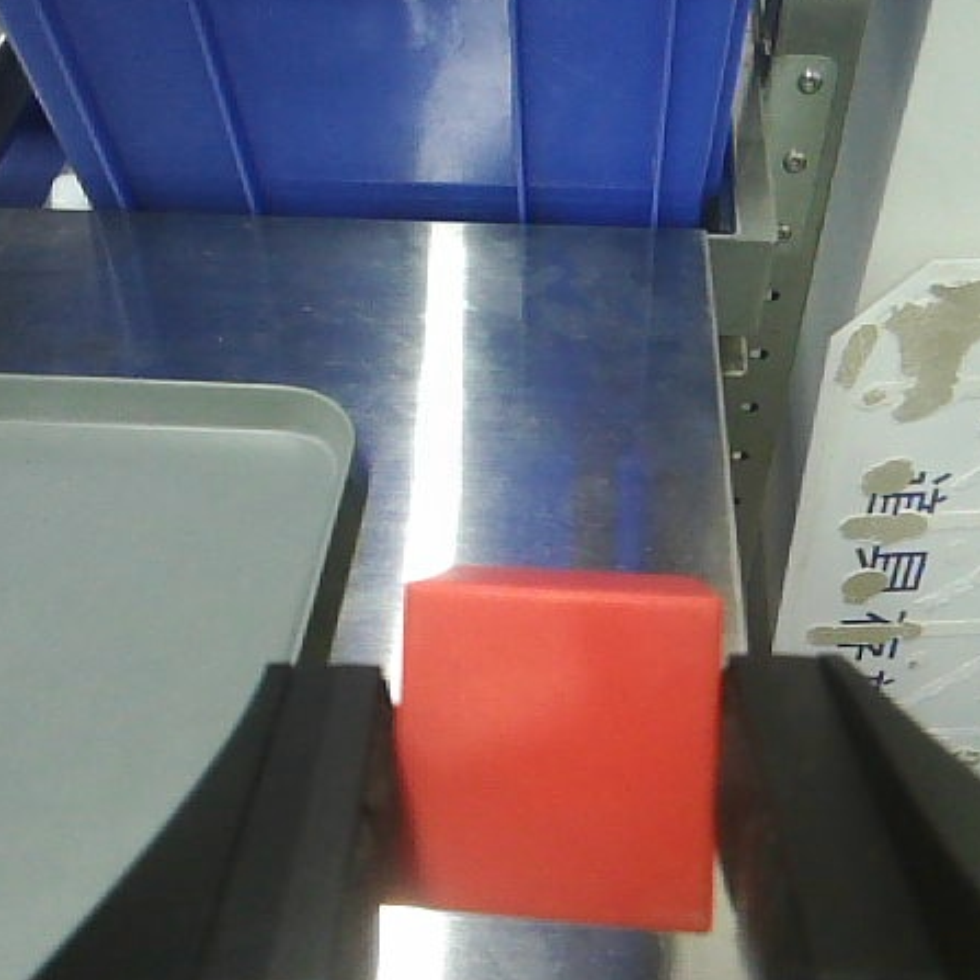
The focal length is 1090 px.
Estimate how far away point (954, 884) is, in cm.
7.7
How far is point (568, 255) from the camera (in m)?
0.53
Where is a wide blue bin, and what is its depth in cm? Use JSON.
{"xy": [540, 86], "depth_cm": 50.2}
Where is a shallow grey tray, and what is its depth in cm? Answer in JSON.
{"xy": [86, 557], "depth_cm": 37.2}
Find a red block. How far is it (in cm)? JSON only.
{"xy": [560, 689], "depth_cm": 10.8}
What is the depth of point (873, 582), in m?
1.00
